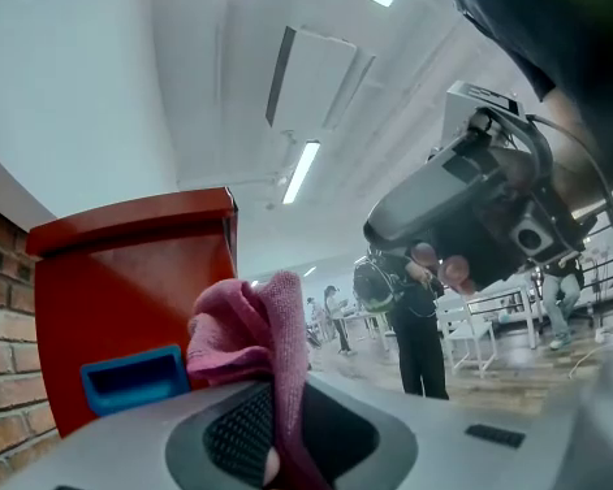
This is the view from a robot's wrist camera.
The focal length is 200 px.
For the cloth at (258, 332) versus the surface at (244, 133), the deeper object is the surface at (244, 133).
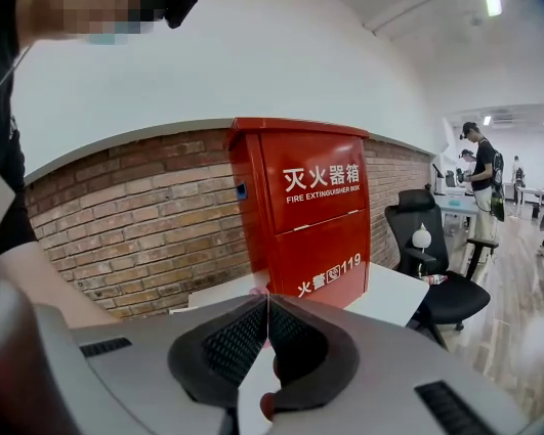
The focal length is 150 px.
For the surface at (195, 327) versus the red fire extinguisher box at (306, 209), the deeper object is the red fire extinguisher box at (306, 209).
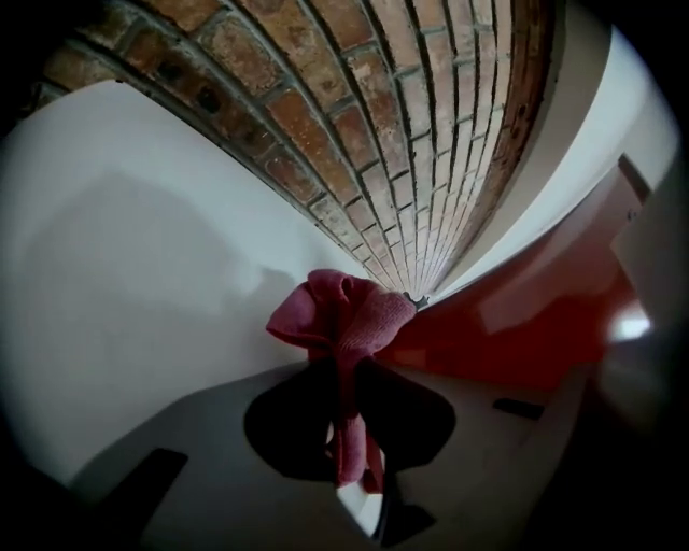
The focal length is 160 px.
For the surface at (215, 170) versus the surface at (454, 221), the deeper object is the surface at (454, 221).
